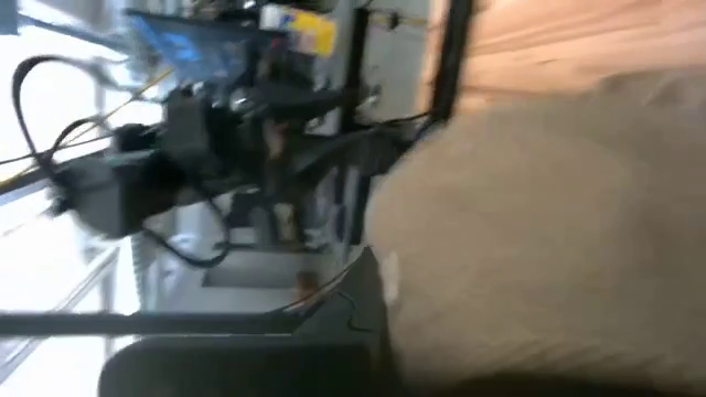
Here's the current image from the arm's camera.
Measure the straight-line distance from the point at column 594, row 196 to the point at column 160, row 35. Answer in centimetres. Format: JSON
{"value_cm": 110}
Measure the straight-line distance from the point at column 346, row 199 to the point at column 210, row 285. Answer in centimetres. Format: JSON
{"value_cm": 491}
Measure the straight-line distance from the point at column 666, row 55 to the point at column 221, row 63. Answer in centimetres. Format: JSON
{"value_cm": 106}
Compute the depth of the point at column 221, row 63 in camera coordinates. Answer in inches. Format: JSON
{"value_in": 43}
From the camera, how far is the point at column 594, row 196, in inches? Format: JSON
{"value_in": 3}
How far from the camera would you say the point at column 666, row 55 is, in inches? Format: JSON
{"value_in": 12}
